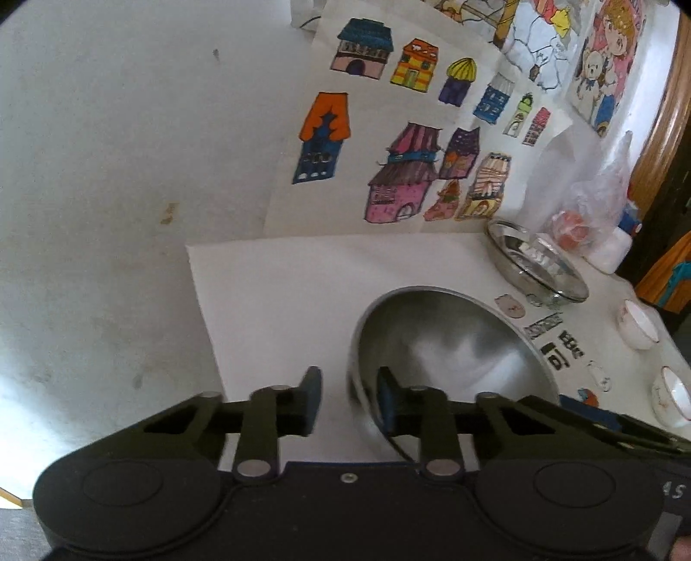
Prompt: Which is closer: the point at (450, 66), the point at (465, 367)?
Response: The point at (465, 367).

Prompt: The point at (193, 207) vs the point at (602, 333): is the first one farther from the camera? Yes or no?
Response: No.

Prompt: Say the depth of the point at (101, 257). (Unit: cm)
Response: 19.8 cm.

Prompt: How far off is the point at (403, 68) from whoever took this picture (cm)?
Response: 21.0 cm.

